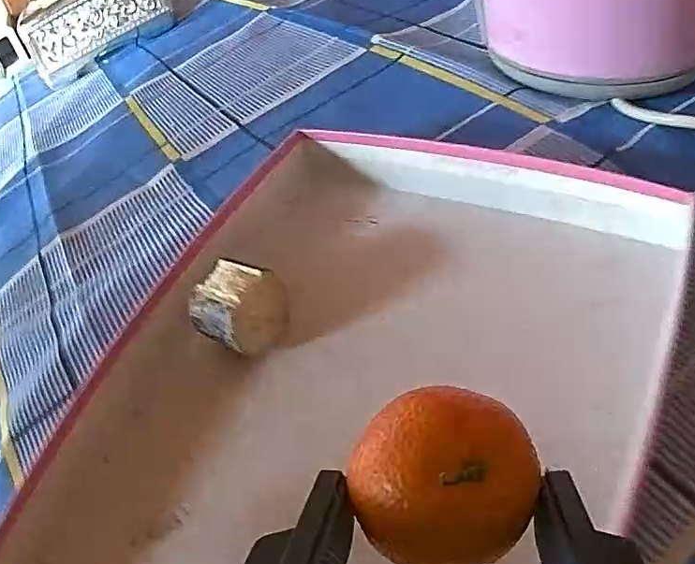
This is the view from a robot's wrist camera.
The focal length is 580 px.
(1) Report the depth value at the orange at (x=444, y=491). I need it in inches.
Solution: 3.9
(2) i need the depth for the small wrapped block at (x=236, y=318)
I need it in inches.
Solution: 8.1
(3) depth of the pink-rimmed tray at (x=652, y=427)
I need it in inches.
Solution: 5.3
